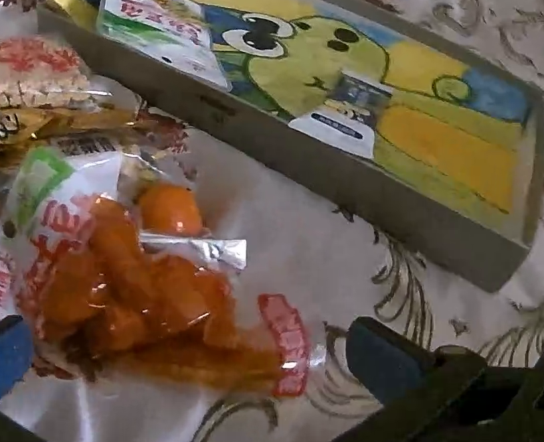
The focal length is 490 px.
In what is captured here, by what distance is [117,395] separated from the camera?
0.573 feet

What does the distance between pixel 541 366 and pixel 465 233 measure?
15.8cm

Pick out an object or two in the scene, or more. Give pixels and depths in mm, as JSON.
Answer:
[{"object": "dark-and-white pack", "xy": [349, 111], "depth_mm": 271}, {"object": "rice-cracker pack", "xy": [2, 72], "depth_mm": 236}, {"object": "red-green packet", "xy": [155, 25], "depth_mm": 317}, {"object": "grey tray", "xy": [315, 158], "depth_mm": 253}, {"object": "orange-red snack bag", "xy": [130, 291], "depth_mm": 182}, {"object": "gold packet", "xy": [10, 129], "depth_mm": 202}]

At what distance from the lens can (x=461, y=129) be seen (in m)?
0.36

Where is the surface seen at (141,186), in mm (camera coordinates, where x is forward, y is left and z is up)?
(234, 63, 17)

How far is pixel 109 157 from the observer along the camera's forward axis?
0.22 metres

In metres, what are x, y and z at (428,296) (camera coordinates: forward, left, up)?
(0.241, -0.080, -0.038)

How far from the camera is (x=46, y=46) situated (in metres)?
0.27

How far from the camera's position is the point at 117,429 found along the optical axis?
6.48 inches

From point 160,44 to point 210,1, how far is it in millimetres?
158

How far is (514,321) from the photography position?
23.7cm

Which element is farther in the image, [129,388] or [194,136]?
[194,136]

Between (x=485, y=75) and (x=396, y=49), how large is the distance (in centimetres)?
8.7

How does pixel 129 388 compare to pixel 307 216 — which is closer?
pixel 129 388

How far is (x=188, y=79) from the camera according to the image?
0.865ft

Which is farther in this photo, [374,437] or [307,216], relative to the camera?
[307,216]

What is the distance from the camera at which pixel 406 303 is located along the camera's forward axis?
23.7cm

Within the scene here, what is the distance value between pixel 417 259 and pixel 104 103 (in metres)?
0.20
